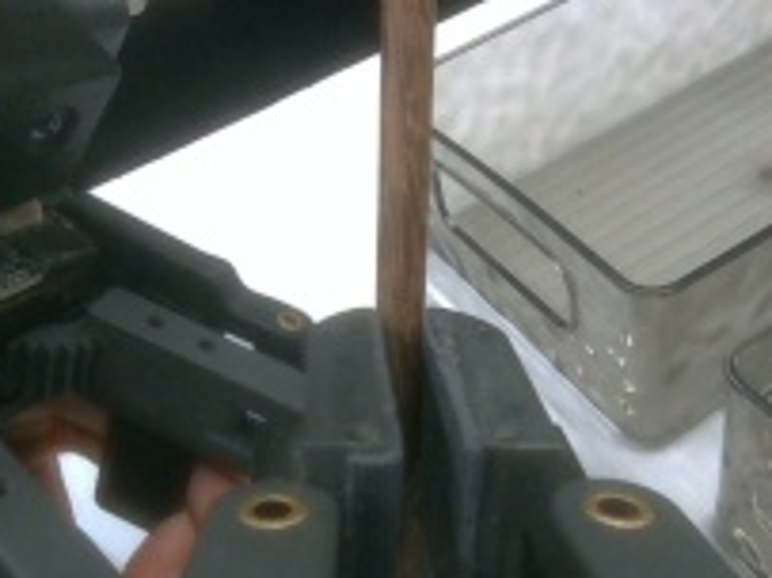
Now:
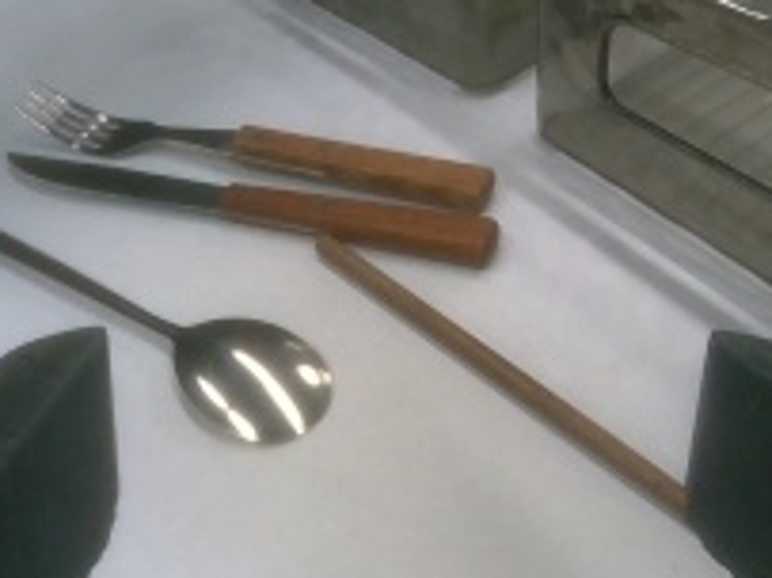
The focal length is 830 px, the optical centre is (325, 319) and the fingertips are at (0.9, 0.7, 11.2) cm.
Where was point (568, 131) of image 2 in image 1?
[755, 549]
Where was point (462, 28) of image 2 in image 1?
[630, 384]
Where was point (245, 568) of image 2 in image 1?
out of view
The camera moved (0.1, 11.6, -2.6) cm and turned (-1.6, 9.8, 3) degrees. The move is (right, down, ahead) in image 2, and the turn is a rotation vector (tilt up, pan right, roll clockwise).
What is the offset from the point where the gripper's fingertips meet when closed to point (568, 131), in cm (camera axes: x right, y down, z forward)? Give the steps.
Same point in image 1: (755, 549)
Lens distortion: small
With the camera's turn undone = (755, 549) rotated by (1.6, -9.8, -3) degrees = (596, 492)
Parallax in y = 492 - 131 = 361 px
Pixels from centre = 492 - 319 = 173 px
Depth = (focal length · move down - pixels from centre · move ahead) / parallax = (830 · 11.6 - 173 · (-2.6)) / 361 = (9628 - (-449.8)) / 361 = 10077.8 / 361 = 27.9 cm
Right of the camera = (x - centre x) · depth / focal length = (568 - 325) · 27.9 / 830 = 8.2 cm
Down from the camera = (y - centre y) · depth / focal length = (131 - 319) · 27.9 / 830 = -6.3 cm
Offset = (right, down, depth) - fingertips = (8.2, -6.3, 27.9) - (0.9, 0.7, 11.2) = (7.3, -7.0, 16.7) cm
Between the fingers? no
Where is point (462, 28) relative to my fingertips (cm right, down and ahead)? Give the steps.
Same point in image 1: (630, 384)
Lens distortion: small
With the camera's turn undone = (630, 384) rotated by (1.6, -9.8, -3) degrees = (479, 347)
Parallax in y = 347 - 28 = 319 px
Pixels from centre = 347 - 319 = 28 px
Depth = (focal length · move down - pixels from centre · move ahead) / parallax = (830 · 11.6 - 28 · (-2.6)) / 319 = (9628 - (-72.8)) / 319 = 9700.8 / 319 = 30.4 cm
Right of the camera = (x - centre x) · depth / focal length = (462 - 325) · 30.4 / 830 = 5.0 cm
Down from the camera = (y - centre y) · depth / focal length = (28 - 319) · 30.4 / 830 = -10.7 cm
Offset = (right, down, depth) - fingertips = (5.0, -10.7, 30.4) - (0.9, 0.7, 11.2) = (4.1, -11.4, 19.2) cm
Between the fingers? no
